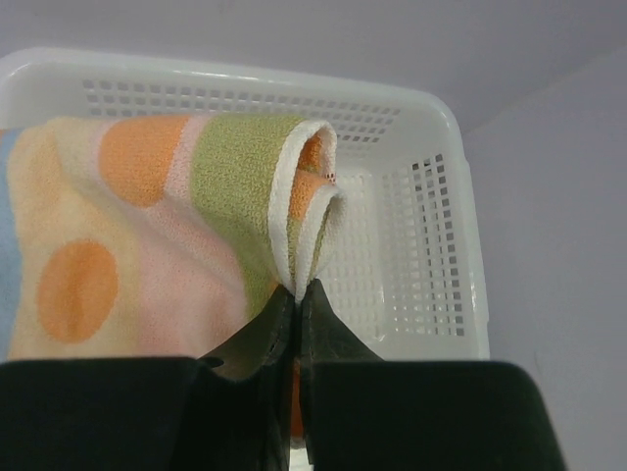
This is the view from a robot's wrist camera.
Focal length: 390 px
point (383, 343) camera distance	39.5 centimetres
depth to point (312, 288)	12.9 centimetres
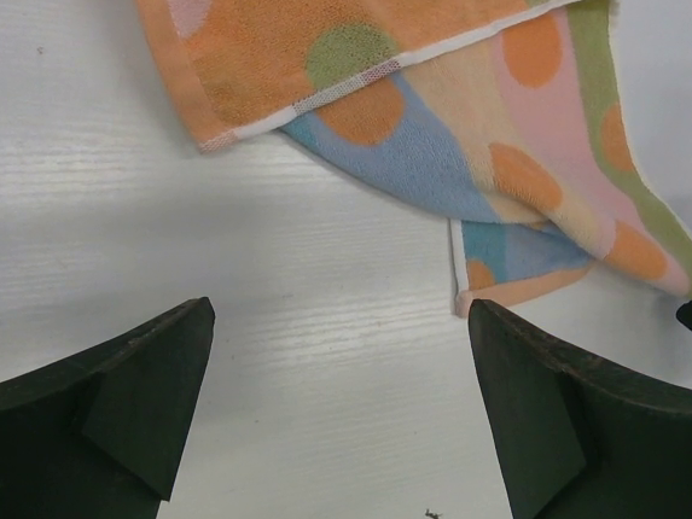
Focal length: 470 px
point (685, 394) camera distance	7.4 centimetres
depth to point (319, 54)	21.4 centimetres
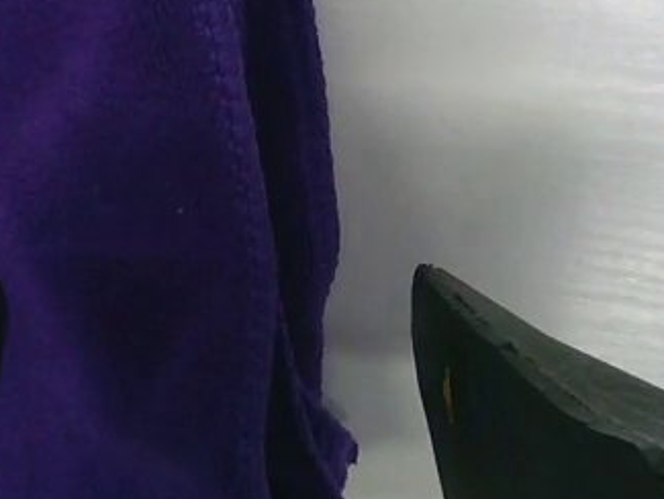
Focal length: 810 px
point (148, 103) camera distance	12.5 centimetres
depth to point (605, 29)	14.5 centimetres
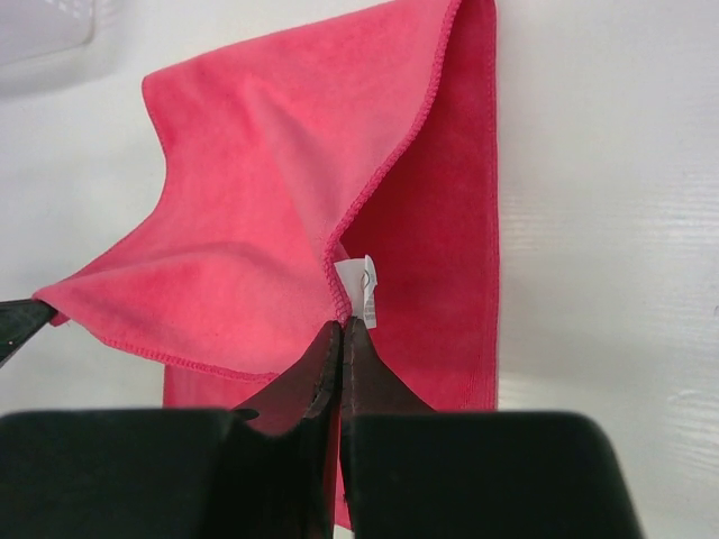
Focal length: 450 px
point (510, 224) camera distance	24.1 centimetres
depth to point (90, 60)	45.1 centimetres
